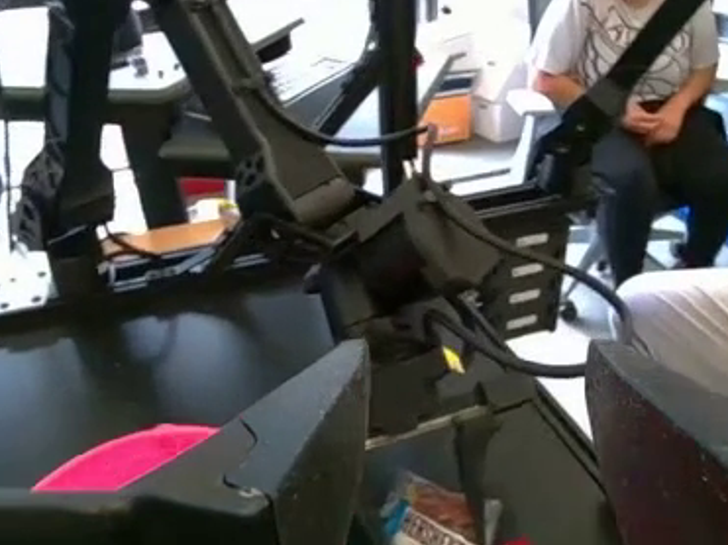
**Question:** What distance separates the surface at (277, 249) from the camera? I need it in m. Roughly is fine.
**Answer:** It's 0.45 metres away.

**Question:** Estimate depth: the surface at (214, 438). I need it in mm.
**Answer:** I'd say 72 millimetres.

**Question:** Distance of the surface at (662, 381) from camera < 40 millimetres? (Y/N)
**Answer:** N

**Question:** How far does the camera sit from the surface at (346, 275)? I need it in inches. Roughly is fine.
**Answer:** Close to 16 inches.

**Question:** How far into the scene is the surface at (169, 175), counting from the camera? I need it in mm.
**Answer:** Somewhere near 977 millimetres.

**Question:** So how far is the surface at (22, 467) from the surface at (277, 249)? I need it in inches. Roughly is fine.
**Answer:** Around 11 inches, point to point.

